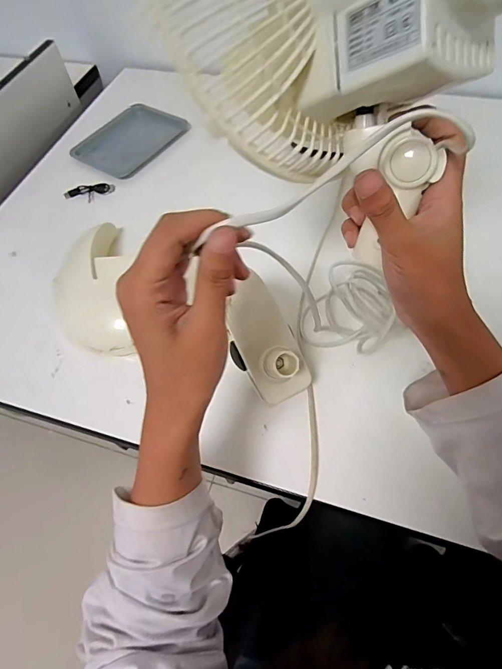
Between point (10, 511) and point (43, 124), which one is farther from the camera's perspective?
point (10, 511)

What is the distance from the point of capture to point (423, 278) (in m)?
0.23

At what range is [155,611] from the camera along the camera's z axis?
24.9 cm

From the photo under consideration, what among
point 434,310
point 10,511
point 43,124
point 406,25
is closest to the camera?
point 406,25

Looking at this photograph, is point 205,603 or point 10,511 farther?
point 10,511

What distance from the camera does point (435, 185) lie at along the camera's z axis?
0.771 feet

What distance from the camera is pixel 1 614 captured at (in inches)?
46.97

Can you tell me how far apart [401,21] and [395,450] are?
0.32 metres

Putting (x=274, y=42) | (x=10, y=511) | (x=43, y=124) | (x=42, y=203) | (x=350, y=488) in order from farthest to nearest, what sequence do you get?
(x=10, y=511) > (x=43, y=124) > (x=42, y=203) > (x=350, y=488) > (x=274, y=42)

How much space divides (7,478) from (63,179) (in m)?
1.01

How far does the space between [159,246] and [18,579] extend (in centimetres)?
147.7

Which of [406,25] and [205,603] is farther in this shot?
[205,603]

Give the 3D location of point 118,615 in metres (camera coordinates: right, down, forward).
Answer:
(-0.083, 0.176, 0.249)

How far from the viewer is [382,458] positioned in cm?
36.8

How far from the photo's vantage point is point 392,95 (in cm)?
22.7

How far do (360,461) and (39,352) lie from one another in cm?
36.7

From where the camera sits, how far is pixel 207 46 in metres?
0.21

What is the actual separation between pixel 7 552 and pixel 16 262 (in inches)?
44.73

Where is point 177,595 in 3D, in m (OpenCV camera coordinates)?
(-0.048, 0.169, 0.257)

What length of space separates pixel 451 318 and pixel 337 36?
168 mm

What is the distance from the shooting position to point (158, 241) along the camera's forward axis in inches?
7.41

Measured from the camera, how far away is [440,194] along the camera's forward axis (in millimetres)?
234

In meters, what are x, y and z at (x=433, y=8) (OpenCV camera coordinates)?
(0.081, -0.145, 0.176)
